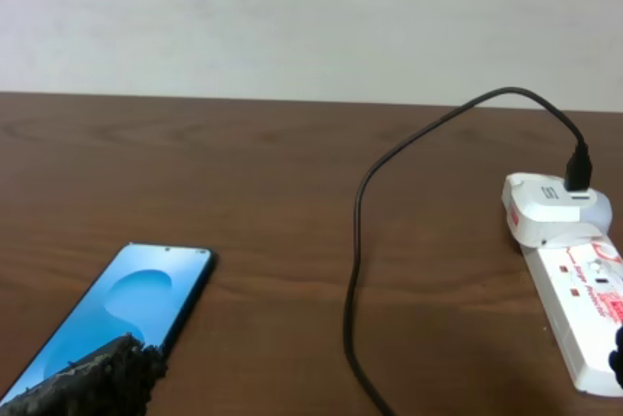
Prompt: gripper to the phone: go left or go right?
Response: left

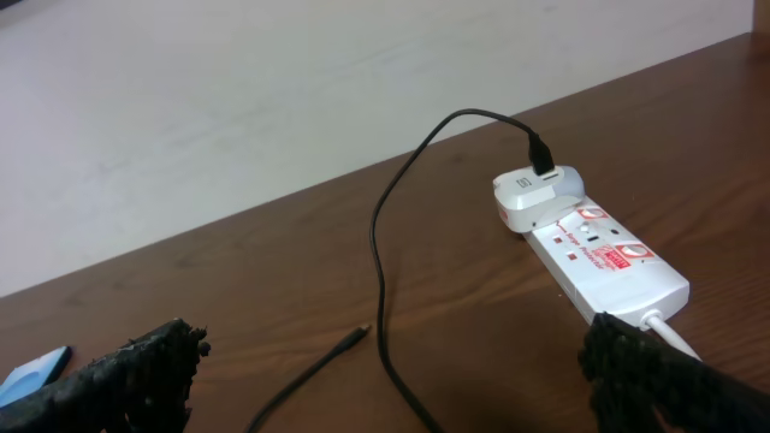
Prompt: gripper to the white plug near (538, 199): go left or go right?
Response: right

